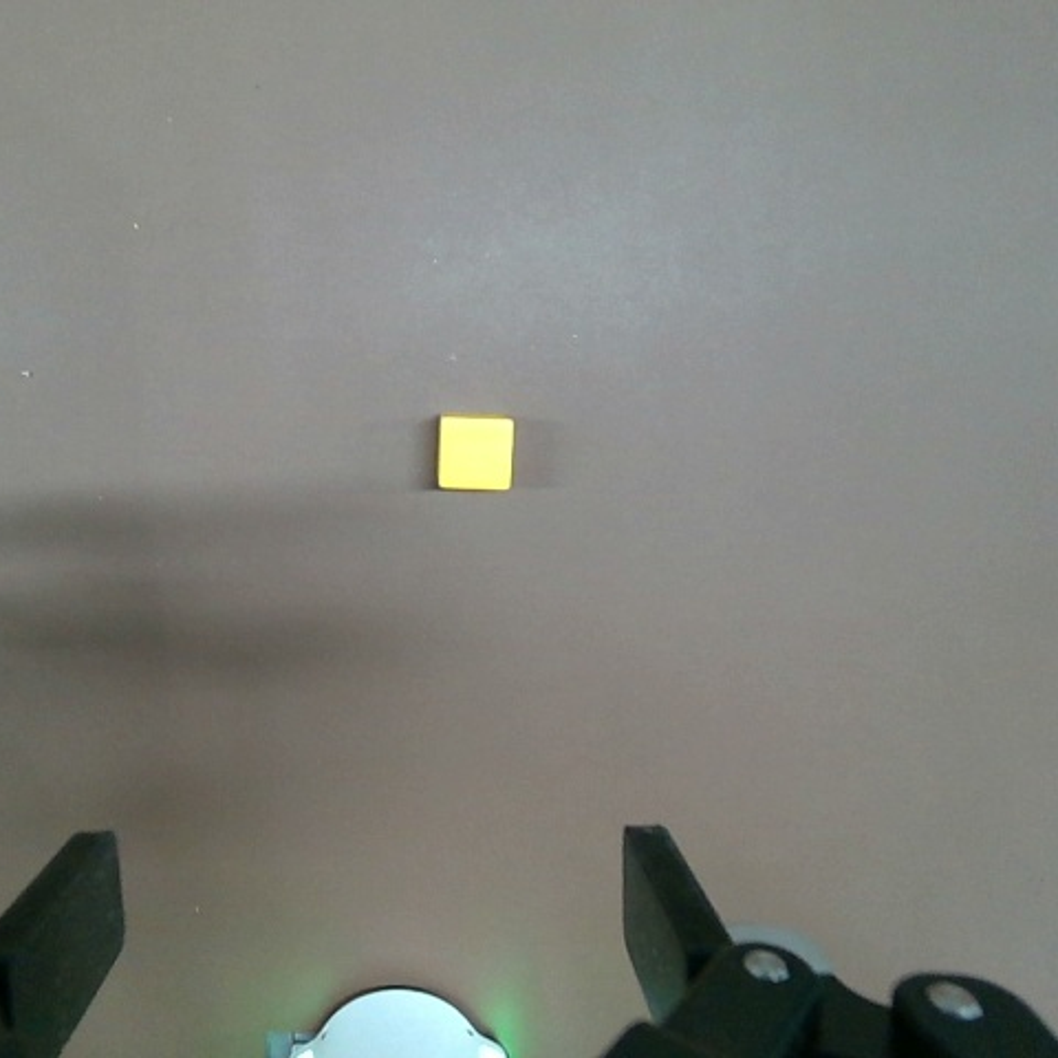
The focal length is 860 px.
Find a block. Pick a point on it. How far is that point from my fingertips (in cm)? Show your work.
Where the fingertips would meet: at (372, 843), depth ≈ 16.4 cm
Block: at (474, 450), depth ≈ 60.8 cm
Forward = object depth - fingertip depth = 60.8 - 16.4 = 44.4 cm
Right of the fingertips ≈ 4.4 cm
Down from the fingertips ≈ -11.8 cm
Distance = √(forward² + right² + down²) = √(44.4² + 4.4² + (-11.8)²) = 46.2 cm
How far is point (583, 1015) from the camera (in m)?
0.740
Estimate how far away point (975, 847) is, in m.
0.708
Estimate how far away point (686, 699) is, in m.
0.681
